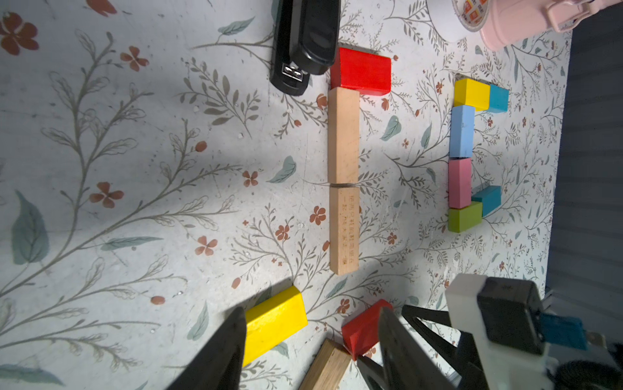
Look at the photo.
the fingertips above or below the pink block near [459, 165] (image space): below
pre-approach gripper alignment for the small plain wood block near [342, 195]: right: 2.8 cm and up: 0.1 cm
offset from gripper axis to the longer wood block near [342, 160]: right: 2.7 cm and up: 2.8 cm
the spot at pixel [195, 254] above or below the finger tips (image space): above
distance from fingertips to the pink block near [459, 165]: 27.8 cm
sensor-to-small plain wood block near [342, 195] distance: 19.2 cm
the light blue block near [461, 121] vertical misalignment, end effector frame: up: 4.2 cm
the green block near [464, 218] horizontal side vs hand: right
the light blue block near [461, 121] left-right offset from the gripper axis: right: 18.9 cm
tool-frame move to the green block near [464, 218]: right: 20.8 cm, down: 7.2 cm and forward: 18.7 cm
